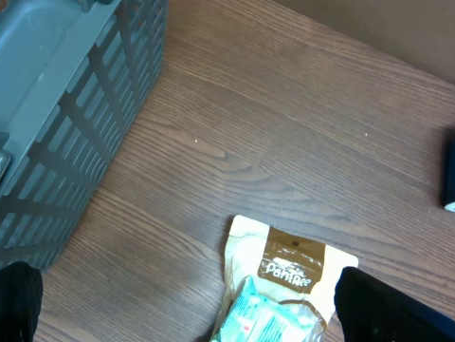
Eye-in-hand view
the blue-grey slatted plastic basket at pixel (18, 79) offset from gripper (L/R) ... 23 centimetres to the left
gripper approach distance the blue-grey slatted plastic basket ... 37 centimetres
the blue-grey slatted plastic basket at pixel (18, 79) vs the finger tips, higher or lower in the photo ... higher
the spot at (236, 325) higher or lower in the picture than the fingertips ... lower
